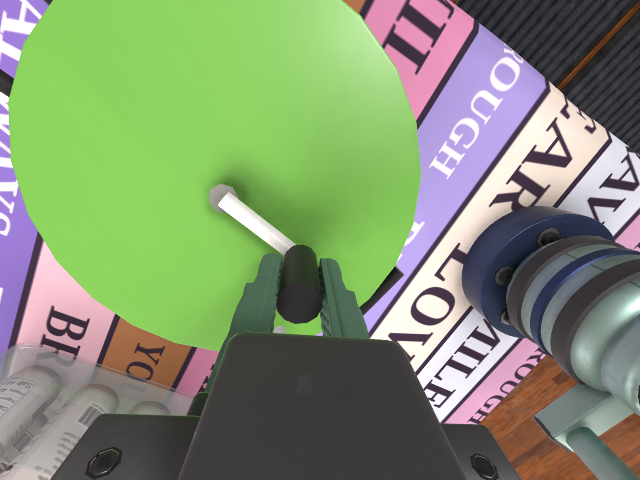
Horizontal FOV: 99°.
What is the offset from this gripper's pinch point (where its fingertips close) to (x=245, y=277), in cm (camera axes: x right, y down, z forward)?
(-4.1, 1.0, 3.0)

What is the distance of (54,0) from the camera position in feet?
0.455

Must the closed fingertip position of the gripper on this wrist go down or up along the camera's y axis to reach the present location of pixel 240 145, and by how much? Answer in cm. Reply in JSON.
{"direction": "up", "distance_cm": 7.5}

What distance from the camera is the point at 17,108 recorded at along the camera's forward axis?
15.3cm

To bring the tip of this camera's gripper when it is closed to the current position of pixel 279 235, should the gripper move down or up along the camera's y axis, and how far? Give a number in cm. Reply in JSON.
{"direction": "up", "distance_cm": 2.0}

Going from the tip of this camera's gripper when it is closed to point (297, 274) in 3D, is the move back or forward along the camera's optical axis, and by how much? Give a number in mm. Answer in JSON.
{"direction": "back", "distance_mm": 32}

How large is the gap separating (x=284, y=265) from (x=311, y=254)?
0.019 metres

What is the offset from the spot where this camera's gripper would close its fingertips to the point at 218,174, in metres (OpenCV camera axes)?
(-0.051, -0.058, 0.005)

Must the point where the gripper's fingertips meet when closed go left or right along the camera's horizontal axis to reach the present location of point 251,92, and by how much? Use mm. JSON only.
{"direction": "left", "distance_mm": 27}

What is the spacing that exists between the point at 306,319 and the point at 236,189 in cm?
9.0

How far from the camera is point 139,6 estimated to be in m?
0.142

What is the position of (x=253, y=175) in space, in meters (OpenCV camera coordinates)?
(-0.042, -0.041, 0.174)

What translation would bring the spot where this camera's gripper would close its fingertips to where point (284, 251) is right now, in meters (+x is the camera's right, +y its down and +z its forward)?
(-0.010, -0.010, 0.007)

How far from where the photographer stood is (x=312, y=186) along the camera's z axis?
17.8 centimetres

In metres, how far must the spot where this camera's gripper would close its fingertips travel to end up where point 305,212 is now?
0.039

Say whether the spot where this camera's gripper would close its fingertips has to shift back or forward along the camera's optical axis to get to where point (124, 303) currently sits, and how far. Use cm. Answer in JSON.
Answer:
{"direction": "forward", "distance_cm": 3.1}

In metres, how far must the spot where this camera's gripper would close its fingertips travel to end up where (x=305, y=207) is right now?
0.042

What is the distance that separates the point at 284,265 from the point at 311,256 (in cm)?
1.8

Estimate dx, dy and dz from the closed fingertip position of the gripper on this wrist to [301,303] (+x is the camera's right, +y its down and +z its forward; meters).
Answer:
(0.004, 0.013, -0.038)

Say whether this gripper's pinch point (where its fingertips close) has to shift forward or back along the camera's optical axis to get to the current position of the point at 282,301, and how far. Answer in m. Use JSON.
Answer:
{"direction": "back", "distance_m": 0.039}
